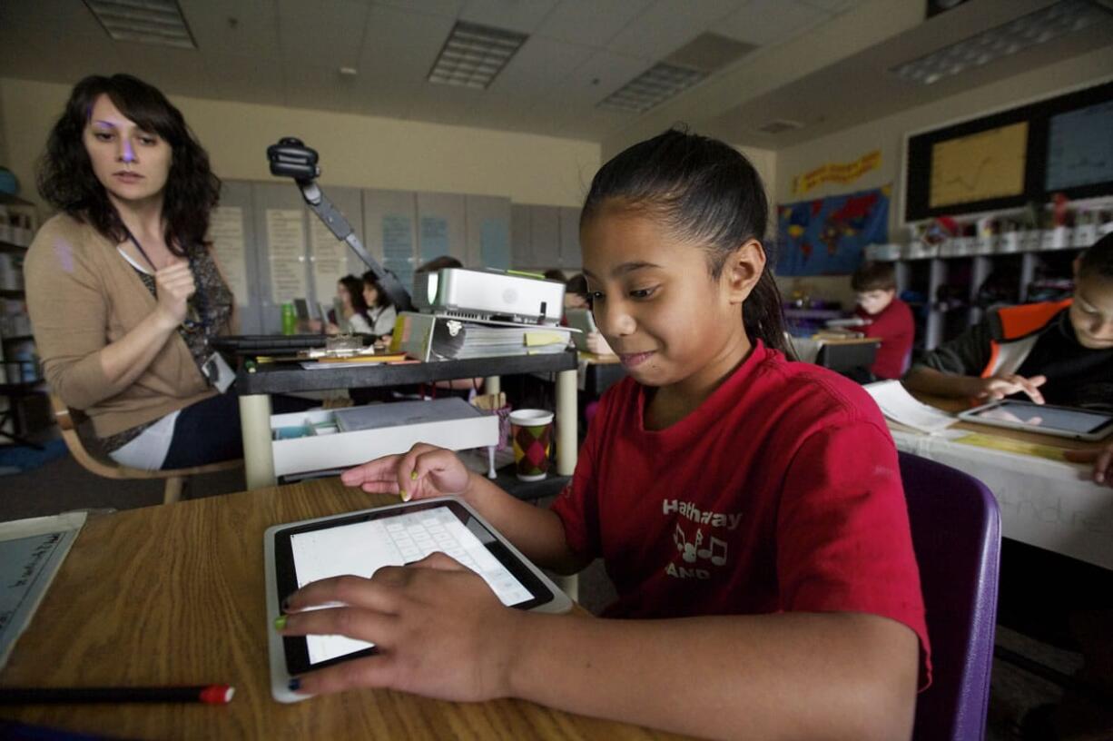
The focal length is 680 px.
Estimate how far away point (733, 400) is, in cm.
63.8
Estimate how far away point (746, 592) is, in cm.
59.9
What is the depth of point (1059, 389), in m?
1.329
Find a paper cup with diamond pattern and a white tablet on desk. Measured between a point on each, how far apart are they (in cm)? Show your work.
Paper cup with diamond pattern: at (531, 442), depth ~ 101.8 cm
White tablet on desk: at (385, 549), depth ~ 58.3 cm
Gap in the image plane ~ 11.9 cm
Depth gap = 101.8 - 58.3 = 43.5 cm
Straight-line distance = sqrt(gap in the image plane**2 + depth gap**2) = sqrt(11.9**2 + 43.5**2) = 45.1 cm
